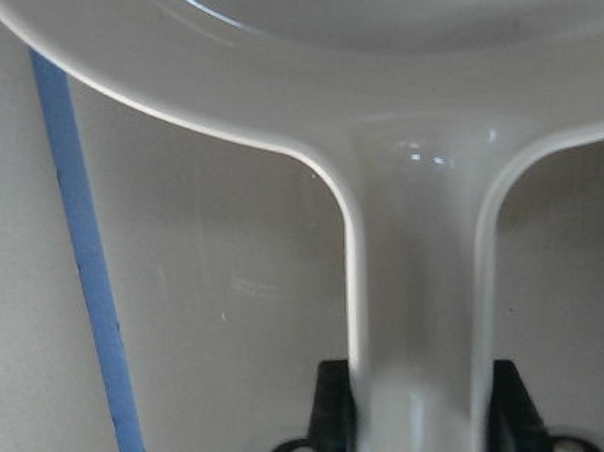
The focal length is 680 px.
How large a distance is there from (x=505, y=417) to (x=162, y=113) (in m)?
0.093

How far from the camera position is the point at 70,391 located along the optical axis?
249mm

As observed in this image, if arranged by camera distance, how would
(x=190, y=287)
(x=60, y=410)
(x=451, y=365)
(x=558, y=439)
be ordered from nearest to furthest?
(x=558, y=439) < (x=451, y=365) < (x=190, y=287) < (x=60, y=410)

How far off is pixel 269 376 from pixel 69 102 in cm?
10.8

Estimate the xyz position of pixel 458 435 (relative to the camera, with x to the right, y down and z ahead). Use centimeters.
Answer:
(3.4, 4.6, 14.6)

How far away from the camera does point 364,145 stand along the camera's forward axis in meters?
0.150

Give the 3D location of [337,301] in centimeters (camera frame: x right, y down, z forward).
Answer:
(1.2, 2.4, 22.0)

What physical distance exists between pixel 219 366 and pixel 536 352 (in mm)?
106

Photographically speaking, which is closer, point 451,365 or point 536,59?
point 451,365

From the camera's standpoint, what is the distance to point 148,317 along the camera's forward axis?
0.234m

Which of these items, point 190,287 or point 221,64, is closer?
point 221,64

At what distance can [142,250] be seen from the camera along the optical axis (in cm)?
22.6

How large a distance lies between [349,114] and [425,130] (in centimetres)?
1.8

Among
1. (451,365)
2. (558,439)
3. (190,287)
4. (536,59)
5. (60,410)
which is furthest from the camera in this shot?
(60,410)

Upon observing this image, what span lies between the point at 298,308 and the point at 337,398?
8.6cm

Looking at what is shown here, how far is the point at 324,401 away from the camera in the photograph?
137mm

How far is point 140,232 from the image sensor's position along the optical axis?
0.224m

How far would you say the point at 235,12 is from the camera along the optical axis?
0.617ft

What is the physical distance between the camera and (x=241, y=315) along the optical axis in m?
0.228

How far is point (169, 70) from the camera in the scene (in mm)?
160

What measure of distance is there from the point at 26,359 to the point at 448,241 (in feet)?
0.552

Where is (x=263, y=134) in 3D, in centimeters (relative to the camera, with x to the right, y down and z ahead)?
(-0.8, -1.9, 14.7)

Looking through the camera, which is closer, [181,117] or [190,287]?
[181,117]
